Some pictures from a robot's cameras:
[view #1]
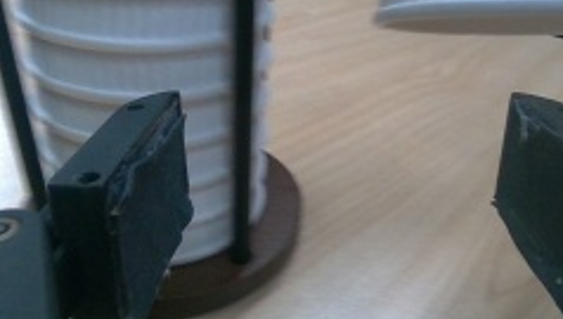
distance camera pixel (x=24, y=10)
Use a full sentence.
The distance between the lens and pixel (x=24, y=10) is 14.1 centimeters.
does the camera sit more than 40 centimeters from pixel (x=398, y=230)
no
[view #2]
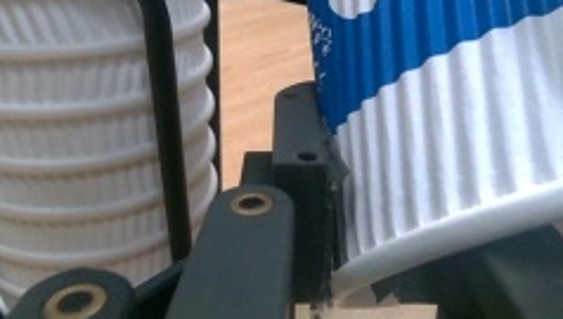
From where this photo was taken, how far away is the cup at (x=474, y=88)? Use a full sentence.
The cup at (x=474, y=88) lies at roughly 7.3 centimeters from the camera.
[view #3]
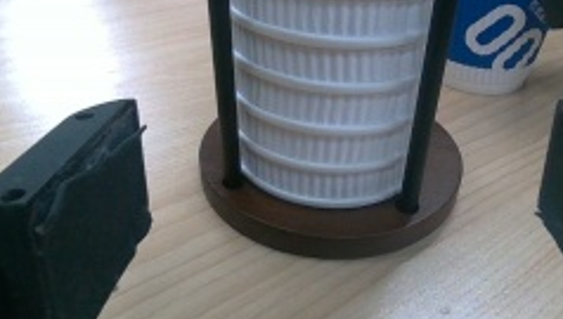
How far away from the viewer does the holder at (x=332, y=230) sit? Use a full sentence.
The camera's distance to the holder at (x=332, y=230) comes out to 17.4 centimeters.
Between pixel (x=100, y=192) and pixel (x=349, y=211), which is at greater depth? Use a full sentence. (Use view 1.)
Of pixel (x=100, y=192) and pixel (x=349, y=211), the more distant from the viewpoint is pixel (x=349, y=211).
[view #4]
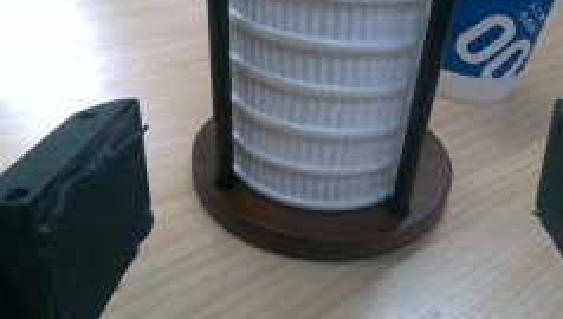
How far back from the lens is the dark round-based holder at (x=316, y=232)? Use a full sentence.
From the viewpoint of this photo, the dark round-based holder at (x=316, y=232) is 17.5 centimeters away.
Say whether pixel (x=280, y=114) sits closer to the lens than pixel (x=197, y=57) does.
yes
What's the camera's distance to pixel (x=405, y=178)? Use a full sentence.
Looking through the camera, pixel (x=405, y=178) is about 17.5 centimeters away.
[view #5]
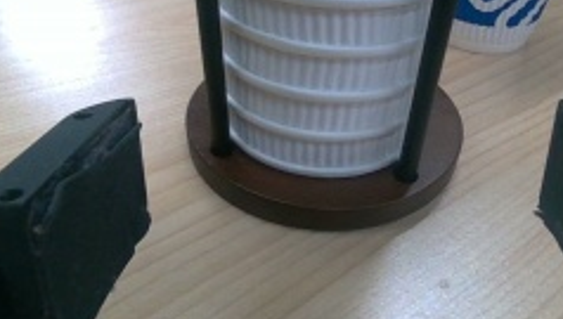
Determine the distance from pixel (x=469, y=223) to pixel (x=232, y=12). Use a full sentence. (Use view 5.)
The Euclidean distance from pixel (x=469, y=223) to pixel (x=232, y=12) measures 10.4 centimeters.
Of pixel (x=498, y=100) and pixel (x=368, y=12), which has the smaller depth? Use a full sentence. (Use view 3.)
Between pixel (x=498, y=100) and pixel (x=368, y=12), the one more in the foreground is pixel (x=368, y=12).
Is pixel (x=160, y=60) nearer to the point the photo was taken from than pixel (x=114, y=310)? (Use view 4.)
no
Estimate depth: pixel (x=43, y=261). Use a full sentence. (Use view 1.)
The range from the camera to pixel (x=43, y=261) is 6.9 centimeters.
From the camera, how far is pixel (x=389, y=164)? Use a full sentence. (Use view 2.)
The photo places pixel (x=389, y=164) at a depth of 8.1 centimeters.
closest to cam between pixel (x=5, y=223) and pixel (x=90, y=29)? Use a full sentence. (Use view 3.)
Checking pixel (x=5, y=223) against pixel (x=90, y=29), the one with less depth is pixel (x=5, y=223).
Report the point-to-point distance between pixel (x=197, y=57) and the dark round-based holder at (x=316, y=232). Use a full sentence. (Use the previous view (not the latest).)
Measured point to point, pixel (x=197, y=57) and the dark round-based holder at (x=316, y=232) are 17.3 centimeters apart.
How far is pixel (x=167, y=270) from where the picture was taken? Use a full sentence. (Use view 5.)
In camera coordinates, pixel (x=167, y=270) has a depth of 15.8 centimeters.
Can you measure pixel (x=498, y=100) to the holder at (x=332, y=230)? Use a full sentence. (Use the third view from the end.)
In the real scene, pixel (x=498, y=100) and the holder at (x=332, y=230) are separated by 14.8 centimeters, point to point.
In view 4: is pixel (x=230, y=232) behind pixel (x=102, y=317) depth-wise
yes
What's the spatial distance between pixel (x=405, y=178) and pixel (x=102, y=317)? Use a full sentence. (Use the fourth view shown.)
Measured point to point, pixel (x=405, y=178) and pixel (x=102, y=317) are 10.5 centimeters apart.
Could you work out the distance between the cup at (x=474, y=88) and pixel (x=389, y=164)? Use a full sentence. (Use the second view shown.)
A straight line from the cup at (x=474, y=88) to pixel (x=389, y=164) would be 1.8 centimeters long.
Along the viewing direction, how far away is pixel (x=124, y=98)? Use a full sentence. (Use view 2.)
The camera sees pixel (x=124, y=98) at a depth of 13.3 centimeters.
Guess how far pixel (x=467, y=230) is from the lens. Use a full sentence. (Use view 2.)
Looking through the camera, pixel (x=467, y=230) is about 7.0 centimeters away.
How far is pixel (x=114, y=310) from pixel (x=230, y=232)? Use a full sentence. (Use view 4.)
distance from pixel (x=114, y=310) to pixel (x=230, y=232) is roughly 4.7 centimeters
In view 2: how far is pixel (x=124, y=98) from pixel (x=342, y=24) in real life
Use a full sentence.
A string stretched from pixel (x=342, y=24) to pixel (x=124, y=98) would measure 6.4 centimeters.
